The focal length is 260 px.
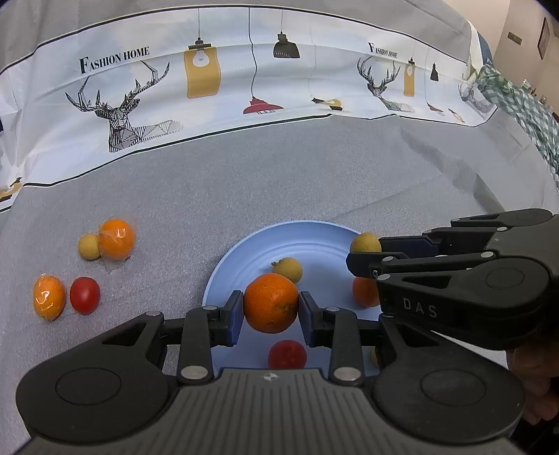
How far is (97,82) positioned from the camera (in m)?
0.310

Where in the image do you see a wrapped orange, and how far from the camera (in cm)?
[116, 238], 20.7 cm

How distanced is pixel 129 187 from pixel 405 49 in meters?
0.775

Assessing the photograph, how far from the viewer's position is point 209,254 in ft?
0.814

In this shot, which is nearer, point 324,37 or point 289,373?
point 289,373

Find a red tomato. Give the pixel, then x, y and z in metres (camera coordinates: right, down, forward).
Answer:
[287,353], at (0.010, 0.087, 0.178)

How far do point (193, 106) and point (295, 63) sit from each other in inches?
8.86

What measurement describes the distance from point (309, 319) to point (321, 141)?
344 mm

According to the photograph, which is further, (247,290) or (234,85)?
(234,85)

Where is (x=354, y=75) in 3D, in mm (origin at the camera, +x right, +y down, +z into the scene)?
(197, -388, 528)

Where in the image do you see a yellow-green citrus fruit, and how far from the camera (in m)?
[365, 243], 0.189 m

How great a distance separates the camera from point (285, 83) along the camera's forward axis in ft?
1.528

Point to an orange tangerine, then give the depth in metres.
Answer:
(270, 303), 0.141 metres

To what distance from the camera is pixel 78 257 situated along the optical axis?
21.5cm

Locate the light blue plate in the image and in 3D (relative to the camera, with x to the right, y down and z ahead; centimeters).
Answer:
(251, 252), at (-2.0, 1.6, 23.6)

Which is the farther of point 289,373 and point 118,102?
point 118,102

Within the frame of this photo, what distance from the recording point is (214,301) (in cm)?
19.9

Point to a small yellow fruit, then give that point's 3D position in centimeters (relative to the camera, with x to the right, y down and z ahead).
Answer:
(89,246), at (-17.9, 1.2, 20.8)

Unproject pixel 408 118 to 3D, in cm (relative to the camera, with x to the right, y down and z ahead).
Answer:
(34.2, -29.4, 54.9)

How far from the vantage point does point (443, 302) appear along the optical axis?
81 mm

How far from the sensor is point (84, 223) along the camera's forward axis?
0.240 meters

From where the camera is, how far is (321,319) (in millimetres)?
105

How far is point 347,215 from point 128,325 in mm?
271
